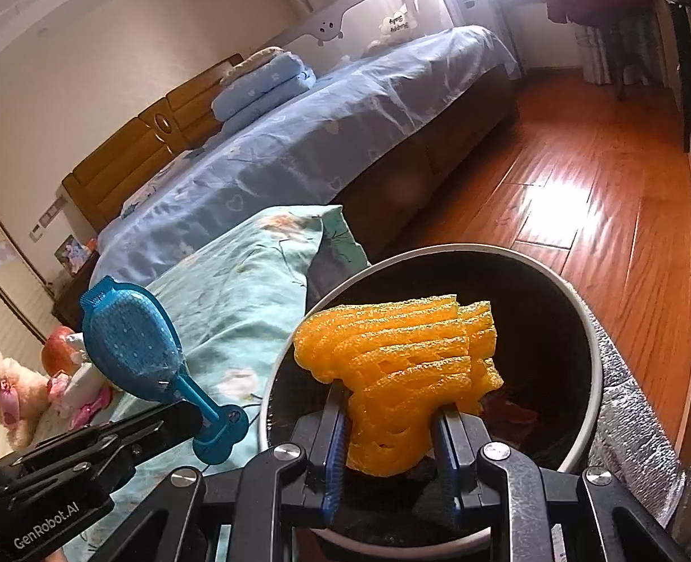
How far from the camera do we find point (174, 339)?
0.490ft

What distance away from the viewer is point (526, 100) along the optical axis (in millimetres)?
1563

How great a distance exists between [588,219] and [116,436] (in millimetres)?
1051

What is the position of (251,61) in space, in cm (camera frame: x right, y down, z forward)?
(-54.0, -118.0, 155.8)

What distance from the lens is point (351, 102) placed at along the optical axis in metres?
0.833

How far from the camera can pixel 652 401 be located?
15.87 inches

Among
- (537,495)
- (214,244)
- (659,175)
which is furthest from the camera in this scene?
(659,175)

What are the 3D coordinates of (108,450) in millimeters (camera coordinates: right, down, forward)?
(-90, 60, 95)

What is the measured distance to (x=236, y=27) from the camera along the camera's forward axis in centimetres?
240.9

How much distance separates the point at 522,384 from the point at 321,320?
8.22 inches

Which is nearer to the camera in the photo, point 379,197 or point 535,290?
point 535,290

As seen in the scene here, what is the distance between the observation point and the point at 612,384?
11.97 inches

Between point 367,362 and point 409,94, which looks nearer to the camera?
point 367,362

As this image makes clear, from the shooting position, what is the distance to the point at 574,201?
0.865m

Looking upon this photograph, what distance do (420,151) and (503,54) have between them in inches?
30.71

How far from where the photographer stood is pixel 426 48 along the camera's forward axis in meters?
1.043

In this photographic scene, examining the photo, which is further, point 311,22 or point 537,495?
point 311,22

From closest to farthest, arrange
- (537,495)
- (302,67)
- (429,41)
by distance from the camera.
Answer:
(537,495) → (429,41) → (302,67)

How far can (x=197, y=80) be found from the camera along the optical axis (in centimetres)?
232.5

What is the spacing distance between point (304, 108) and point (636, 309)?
3.008 ft

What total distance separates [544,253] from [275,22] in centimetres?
324.6

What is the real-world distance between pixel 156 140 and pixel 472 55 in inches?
88.52

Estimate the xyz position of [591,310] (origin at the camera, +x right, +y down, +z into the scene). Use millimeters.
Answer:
(525, 58, 608)
